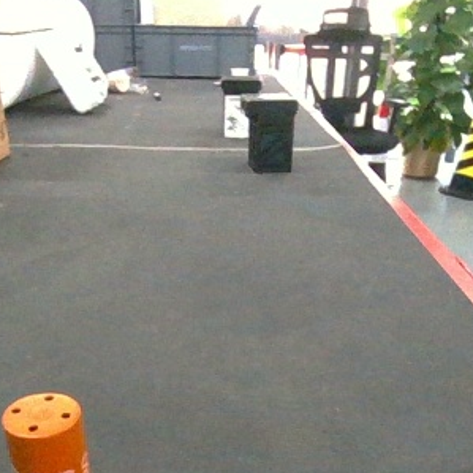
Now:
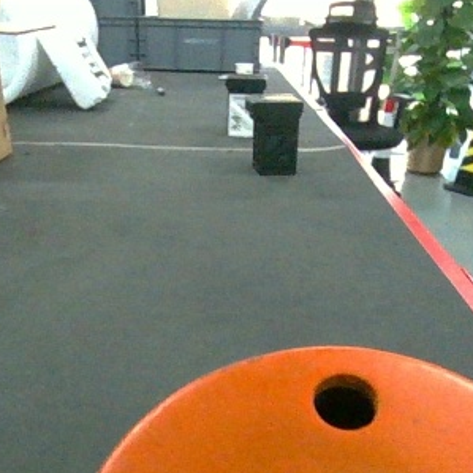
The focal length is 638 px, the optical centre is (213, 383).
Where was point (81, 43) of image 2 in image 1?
[78, 49]
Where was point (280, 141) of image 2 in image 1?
[276, 140]
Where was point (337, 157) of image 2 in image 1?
[333, 155]
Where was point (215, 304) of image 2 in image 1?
[213, 293]
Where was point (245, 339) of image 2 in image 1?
[243, 325]
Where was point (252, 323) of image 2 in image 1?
[249, 310]
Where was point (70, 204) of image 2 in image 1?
[68, 202]
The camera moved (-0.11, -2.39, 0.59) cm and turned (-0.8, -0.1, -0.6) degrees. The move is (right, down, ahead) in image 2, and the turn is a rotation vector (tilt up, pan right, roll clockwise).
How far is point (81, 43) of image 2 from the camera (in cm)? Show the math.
In image 1: (78, 49)
Lens distortion: small
With the camera's turn undone = (78, 49) rotated by (0.8, 0.1, 0.6) degrees = (82, 36)
Parallax in y = 36 - 43 = -7 px, too small to triangulate
Estimated depth: about 187.8 cm
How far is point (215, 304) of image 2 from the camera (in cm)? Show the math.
In image 1: (213, 293)
Lens distortion: small
With the camera's turn undone = (213, 293) rotated by (0.8, 0.1, 0.6) degrees = (215, 284)
Parallax in y = 284 - 304 = -20 px
Pixels from centre = 284 - 383 = -99 px
Depth = (focal length * move down - pixels from centre * move ahead) / parallax = (638 * (-2.39) - (-99) * 0.59) / (-20) = (-1524.82 - (-58.41)) / (-20) = -1466.41 / (-20) = 73.3 cm
